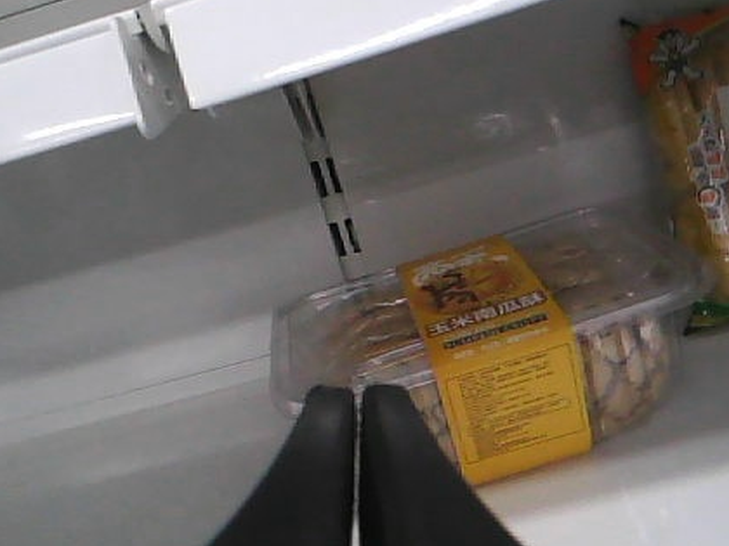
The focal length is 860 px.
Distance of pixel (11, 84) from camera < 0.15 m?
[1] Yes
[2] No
[2] No

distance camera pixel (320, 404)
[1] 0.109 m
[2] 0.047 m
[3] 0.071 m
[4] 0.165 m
[1] 0.109 m

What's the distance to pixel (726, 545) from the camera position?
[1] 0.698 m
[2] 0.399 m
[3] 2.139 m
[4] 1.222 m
[2] 0.399 m

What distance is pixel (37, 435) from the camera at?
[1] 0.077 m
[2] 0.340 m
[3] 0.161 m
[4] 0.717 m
[4] 0.717 m

